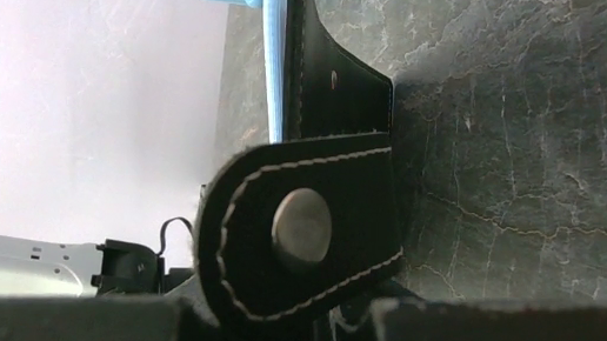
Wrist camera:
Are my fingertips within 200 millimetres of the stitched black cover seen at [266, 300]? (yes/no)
yes
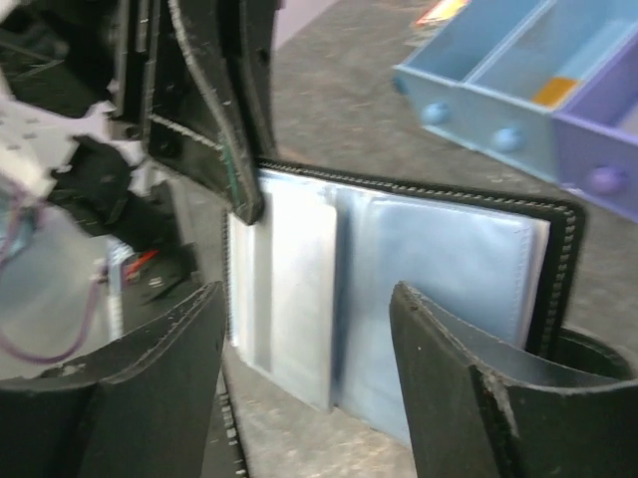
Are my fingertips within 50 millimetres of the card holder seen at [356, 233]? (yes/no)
yes
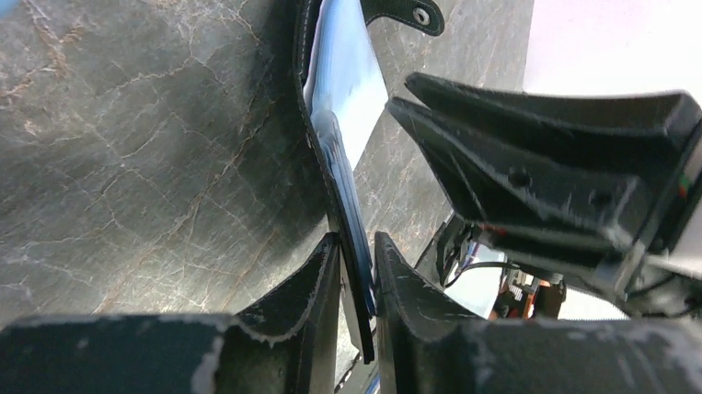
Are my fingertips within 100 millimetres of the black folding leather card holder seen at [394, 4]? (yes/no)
no
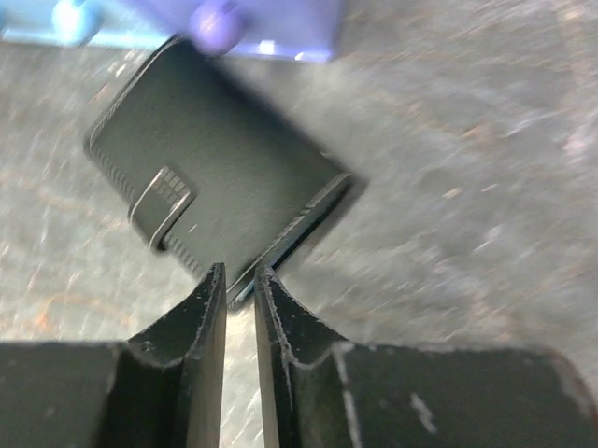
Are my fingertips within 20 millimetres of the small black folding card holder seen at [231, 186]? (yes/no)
no
